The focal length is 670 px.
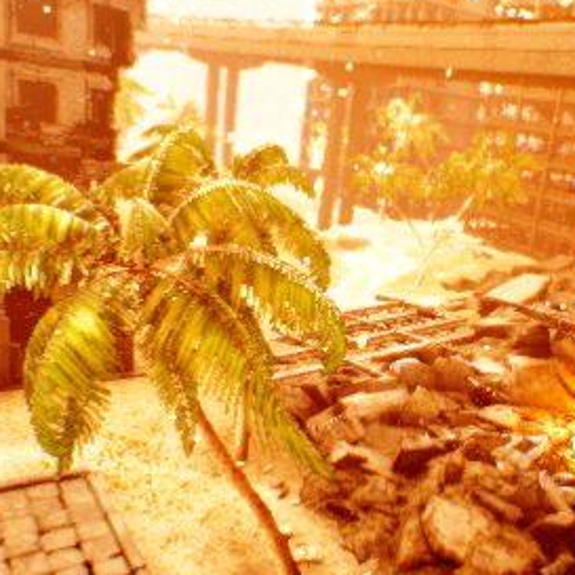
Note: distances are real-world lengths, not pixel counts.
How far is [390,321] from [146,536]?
23122 millimetres

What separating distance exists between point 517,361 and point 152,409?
609 inches

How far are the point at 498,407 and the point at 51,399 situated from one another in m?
19.6

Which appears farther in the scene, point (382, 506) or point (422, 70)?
point (422, 70)

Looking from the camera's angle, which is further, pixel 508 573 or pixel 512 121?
pixel 512 121

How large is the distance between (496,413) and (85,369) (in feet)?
59.4

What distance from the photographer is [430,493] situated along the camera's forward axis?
19344 mm

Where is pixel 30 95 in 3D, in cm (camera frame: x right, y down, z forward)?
(-1190, -912, 3507)

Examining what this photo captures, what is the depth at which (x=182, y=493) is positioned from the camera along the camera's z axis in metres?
21.3

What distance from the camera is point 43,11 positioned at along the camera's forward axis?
34285 millimetres

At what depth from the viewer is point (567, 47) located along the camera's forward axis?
4106 cm

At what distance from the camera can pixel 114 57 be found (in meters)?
29.7

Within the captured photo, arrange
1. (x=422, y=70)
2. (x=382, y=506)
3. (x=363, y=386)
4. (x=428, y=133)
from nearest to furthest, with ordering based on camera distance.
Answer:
(x=382, y=506) < (x=363, y=386) < (x=422, y=70) < (x=428, y=133)

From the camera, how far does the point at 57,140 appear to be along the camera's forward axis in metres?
26.6

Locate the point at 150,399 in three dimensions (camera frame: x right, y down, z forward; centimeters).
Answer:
(-528, 457, 2845)

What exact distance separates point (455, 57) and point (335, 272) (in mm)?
21758

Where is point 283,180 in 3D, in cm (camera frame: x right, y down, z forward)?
(3, -341, 2201)

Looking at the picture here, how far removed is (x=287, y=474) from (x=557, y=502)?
29.5 feet

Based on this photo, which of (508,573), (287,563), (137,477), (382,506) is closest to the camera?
(287,563)

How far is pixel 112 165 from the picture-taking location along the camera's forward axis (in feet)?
90.9

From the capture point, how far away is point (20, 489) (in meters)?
20.7

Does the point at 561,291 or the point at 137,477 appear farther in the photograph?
the point at 561,291

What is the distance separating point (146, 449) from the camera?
24519 mm
